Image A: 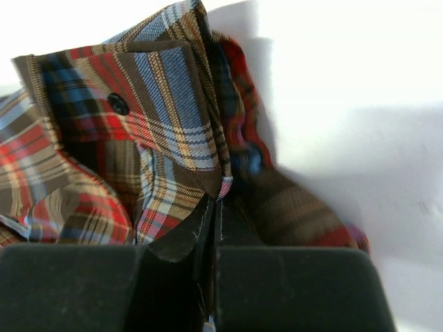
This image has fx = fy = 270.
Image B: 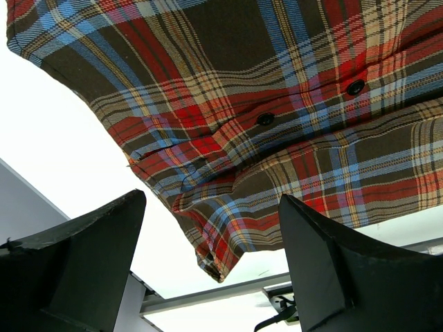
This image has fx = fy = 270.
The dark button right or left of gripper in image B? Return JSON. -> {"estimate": "right"}
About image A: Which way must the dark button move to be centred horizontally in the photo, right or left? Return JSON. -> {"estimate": "right"}
